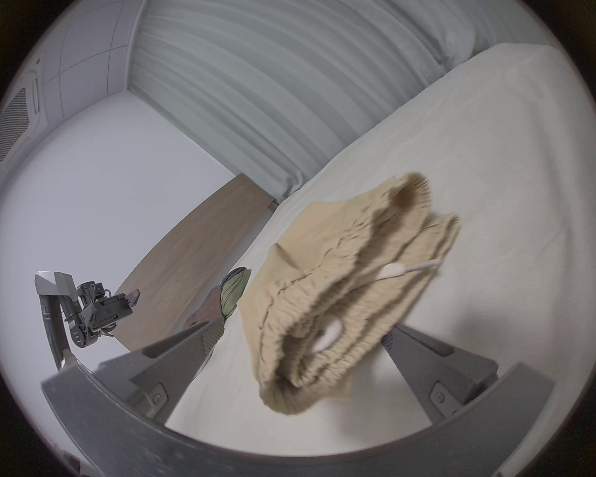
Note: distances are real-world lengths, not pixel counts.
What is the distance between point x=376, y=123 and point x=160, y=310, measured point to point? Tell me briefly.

Straight-line distance, point x=376, y=123 to point x=160, y=310: 1608 millimetres.

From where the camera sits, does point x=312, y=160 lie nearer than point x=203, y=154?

yes

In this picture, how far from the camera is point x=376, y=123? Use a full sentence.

Looking through the camera, point x=376, y=123 is about 739 millimetres away.

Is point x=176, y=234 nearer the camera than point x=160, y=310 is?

no

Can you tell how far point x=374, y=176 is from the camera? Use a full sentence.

Looking through the camera, point x=374, y=176 is about 280 millimetres away.

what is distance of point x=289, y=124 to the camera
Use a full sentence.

Point x=289, y=124 appears at a camera distance of 922 millimetres.

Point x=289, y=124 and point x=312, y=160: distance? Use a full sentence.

A string stretched from point x=289, y=124 to point x=312, y=160 would measure 293 millimetres.

